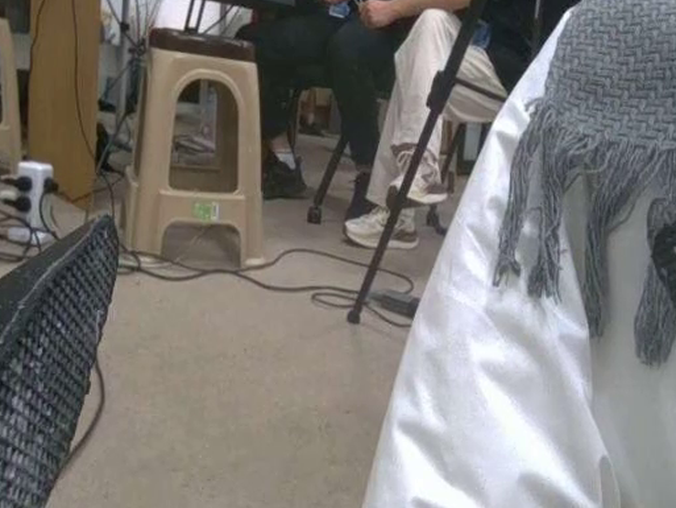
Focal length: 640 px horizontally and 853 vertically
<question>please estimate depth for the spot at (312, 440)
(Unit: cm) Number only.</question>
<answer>110.8</answer>
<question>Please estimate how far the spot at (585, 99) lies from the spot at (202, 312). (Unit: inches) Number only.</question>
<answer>47.3</answer>
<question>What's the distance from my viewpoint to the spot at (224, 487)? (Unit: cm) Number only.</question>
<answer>95.5</answer>
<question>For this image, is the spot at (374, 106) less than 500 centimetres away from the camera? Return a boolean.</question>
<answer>True</answer>
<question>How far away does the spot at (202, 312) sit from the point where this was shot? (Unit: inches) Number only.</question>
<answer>58.7</answer>
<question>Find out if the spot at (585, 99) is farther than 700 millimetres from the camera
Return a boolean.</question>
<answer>False</answer>
